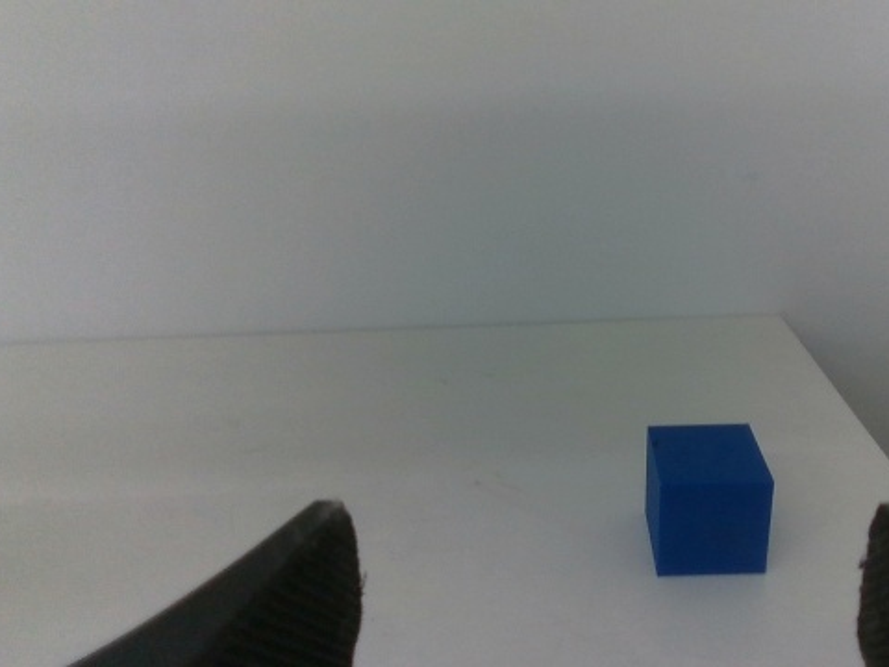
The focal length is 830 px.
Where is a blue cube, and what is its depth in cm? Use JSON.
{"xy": [708, 501], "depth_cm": 36.4}
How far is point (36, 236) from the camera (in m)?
0.625
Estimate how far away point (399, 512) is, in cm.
43.5
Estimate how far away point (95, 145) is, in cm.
60.0
